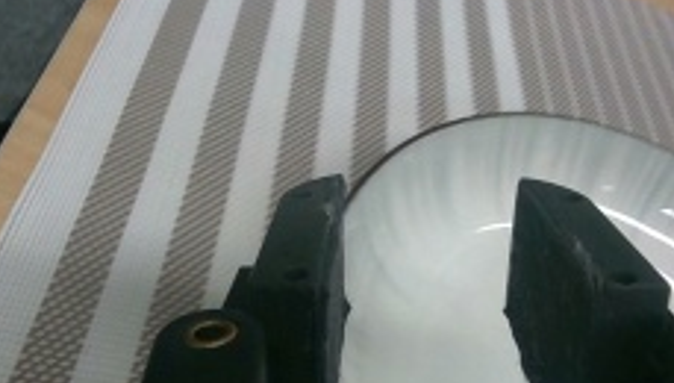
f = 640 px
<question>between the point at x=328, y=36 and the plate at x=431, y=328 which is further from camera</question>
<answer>The point at x=328, y=36</answer>
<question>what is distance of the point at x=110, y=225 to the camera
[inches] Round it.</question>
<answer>6 in</answer>
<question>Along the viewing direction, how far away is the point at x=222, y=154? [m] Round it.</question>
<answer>0.19 m</answer>
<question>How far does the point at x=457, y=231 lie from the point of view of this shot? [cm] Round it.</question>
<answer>18 cm</answer>
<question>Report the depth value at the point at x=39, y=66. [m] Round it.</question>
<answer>1.02 m</answer>
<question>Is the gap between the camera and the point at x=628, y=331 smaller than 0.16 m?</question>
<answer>Yep</answer>
